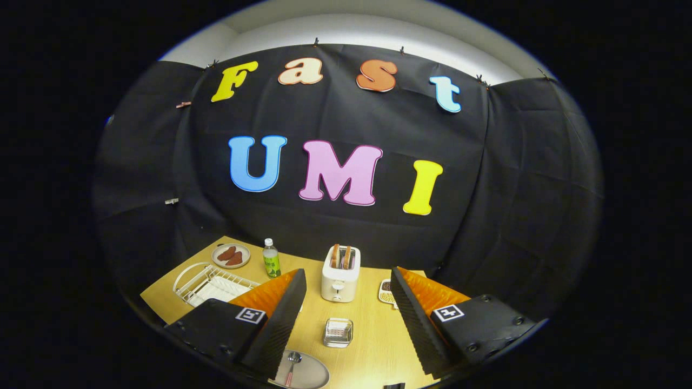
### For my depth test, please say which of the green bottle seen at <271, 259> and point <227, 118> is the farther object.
Point <227, 118> is deeper.

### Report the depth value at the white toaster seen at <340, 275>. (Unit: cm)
The camera is 50.8 centimeters from the white toaster seen at <340, 275>.

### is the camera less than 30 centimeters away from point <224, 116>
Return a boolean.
False

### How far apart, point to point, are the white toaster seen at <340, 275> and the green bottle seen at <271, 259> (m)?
About 0.265 meters apart.

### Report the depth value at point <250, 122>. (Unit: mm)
Estimated at 682 millimeters.

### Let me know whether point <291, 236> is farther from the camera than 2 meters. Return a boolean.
False

